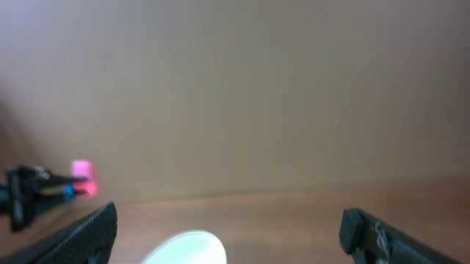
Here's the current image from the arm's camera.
Where is the pink scoop at pixel (82, 169) left-right relative to the gripper fingers, and how far? left: 27.9 cm
how much further forward from the jaw tips to the pink scoop at pixel (82, 169) roughly 29.3 cm
